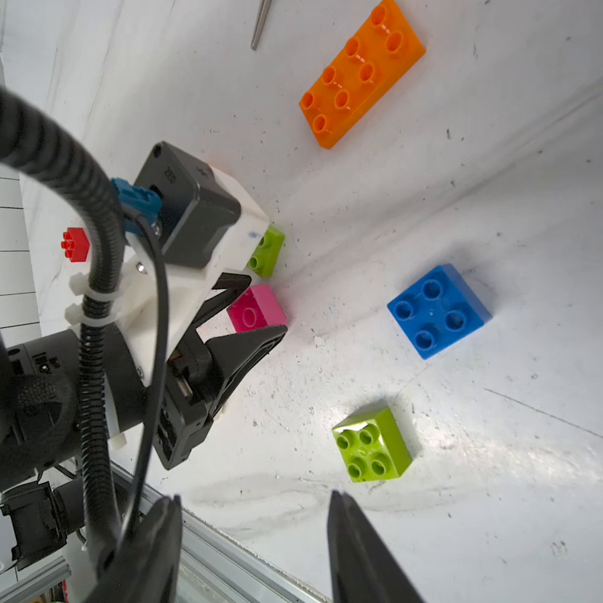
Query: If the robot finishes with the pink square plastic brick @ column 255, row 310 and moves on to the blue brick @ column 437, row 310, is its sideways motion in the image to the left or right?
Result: right
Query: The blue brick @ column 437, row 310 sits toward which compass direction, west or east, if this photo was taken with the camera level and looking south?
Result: west
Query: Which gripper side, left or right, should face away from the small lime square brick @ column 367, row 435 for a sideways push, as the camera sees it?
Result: left
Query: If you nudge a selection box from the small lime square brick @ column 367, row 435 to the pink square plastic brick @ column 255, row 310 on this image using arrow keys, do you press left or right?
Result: left
